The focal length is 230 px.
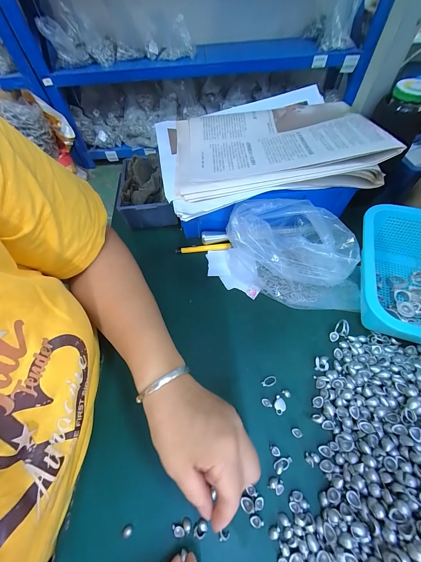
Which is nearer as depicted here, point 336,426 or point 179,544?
point 179,544

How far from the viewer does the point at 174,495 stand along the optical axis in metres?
0.222

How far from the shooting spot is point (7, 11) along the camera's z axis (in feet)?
4.983

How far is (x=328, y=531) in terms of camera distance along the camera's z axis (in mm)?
200

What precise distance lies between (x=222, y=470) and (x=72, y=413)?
0.407 feet

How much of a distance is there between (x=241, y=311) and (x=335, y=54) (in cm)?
160.9

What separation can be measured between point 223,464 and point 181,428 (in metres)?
0.040

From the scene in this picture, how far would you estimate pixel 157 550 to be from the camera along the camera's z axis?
0.662ft

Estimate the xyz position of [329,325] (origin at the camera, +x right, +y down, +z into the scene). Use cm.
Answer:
(16.0, 6.0, 30.6)

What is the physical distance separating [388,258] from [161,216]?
1.206 feet

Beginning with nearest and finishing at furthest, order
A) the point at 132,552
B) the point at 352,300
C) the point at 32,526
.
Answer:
the point at 32,526
the point at 132,552
the point at 352,300

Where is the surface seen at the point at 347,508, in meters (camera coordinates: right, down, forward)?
(0.122, 0.204, 0.204)

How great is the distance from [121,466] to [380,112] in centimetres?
55.1

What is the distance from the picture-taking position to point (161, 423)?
185 mm

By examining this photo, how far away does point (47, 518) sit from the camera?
0.156 m

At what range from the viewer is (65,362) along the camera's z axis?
0.591ft

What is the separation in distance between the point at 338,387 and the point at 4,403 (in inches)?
12.02

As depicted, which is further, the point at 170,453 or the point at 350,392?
the point at 350,392

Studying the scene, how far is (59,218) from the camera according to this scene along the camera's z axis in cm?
19.5

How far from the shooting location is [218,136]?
36.5cm

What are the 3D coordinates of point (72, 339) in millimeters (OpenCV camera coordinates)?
(-114, 48, 188)

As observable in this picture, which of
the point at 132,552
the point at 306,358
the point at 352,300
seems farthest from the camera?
the point at 352,300

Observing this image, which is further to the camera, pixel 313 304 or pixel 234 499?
pixel 313 304
